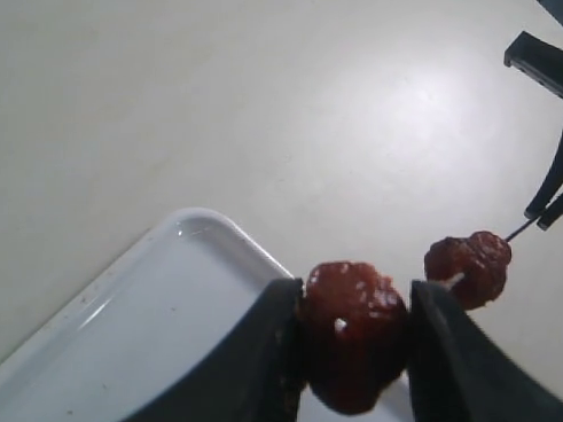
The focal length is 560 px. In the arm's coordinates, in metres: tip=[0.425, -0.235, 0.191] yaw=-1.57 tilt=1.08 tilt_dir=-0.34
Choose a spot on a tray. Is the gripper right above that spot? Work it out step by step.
Tray: pixel (158, 310)
Spot straight below the gripper: (362, 321)
Gap right in the picture ≈ 0.006 m (measured parallel to the ground, though from here the point appears left of the landing spot)
Gap up in the picture ≈ 0.074 m
Picture right, in the arm's axes = (cos(yaw), sin(yaw)) = (cos(-1.57), sin(-1.57)) = (0.001, -1.000)
Picture up, in the arm's axes = (-sin(yaw), cos(yaw)) = (1.000, 0.001)
Move = gap right × picture right + gap up × picture up = 0.006 × (0.001, -1.000) + 0.074 × (1.000, 0.001) = (0.074, -0.006) m
New position = tip + move = (0.425, -0.235) + (0.074, -0.006) = (0.499, -0.241) m
Distance to move = √(0.074² + (-0.006)²) = 0.074 m
Lined up (within 0.02 m)? 0.074 ≥ 0.02, so no
